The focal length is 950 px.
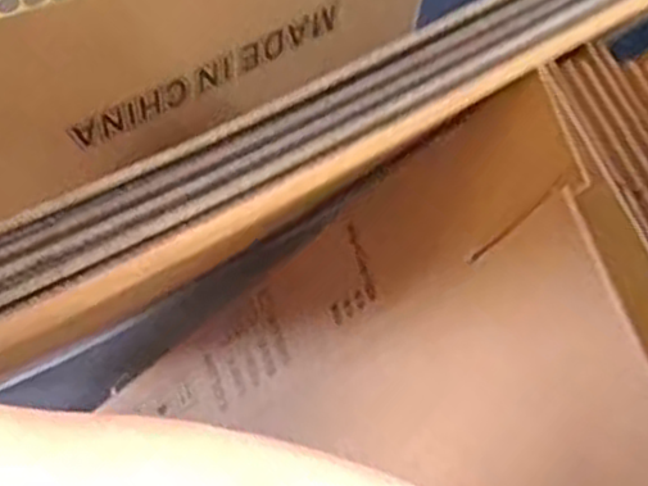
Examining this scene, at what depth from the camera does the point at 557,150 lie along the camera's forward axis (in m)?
0.663

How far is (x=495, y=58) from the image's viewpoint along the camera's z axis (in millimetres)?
553

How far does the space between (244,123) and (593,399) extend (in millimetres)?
284

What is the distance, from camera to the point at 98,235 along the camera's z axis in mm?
474

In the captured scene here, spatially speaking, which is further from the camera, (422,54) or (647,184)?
(647,184)

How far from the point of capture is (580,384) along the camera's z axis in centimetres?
63.8

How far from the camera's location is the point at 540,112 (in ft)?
2.209

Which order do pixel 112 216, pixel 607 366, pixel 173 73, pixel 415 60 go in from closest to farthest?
pixel 112 216
pixel 415 60
pixel 607 366
pixel 173 73

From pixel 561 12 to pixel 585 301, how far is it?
0.183m

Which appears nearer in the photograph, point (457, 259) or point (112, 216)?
point (112, 216)

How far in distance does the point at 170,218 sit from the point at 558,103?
1.020ft

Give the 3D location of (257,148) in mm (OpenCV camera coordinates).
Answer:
(-37, -51, 508)

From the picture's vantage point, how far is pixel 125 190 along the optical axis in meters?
0.489

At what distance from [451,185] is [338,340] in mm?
172

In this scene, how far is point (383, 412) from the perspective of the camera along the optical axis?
2.507 ft

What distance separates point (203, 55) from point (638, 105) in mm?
516

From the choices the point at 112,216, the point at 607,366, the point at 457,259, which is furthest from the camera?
the point at 457,259

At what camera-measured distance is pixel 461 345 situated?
71.2 cm

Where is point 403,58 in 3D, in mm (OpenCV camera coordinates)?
(42, -105, 543)

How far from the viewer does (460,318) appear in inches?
28.10

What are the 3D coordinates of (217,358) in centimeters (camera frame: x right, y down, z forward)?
(-10.7, 11.3, 93.4)

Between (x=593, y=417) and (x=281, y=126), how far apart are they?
0.275 metres

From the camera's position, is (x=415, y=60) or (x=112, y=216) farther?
(x=415, y=60)
